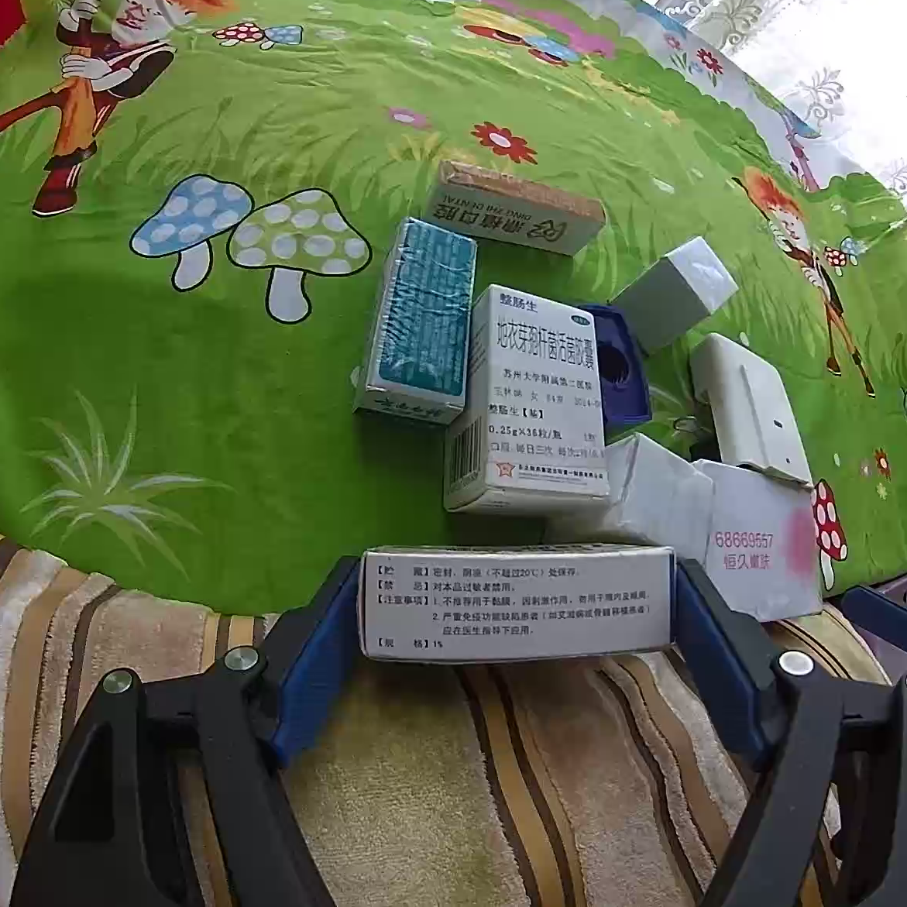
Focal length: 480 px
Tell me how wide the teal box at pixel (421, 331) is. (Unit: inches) 1.2 in
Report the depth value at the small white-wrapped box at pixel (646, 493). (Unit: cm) 14.4 cm
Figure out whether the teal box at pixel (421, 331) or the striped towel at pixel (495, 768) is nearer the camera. The striped towel
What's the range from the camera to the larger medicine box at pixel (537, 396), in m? 0.143 m
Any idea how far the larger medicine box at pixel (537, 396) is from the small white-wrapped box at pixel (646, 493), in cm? 4.5 cm
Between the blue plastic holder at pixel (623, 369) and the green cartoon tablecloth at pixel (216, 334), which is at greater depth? The blue plastic holder
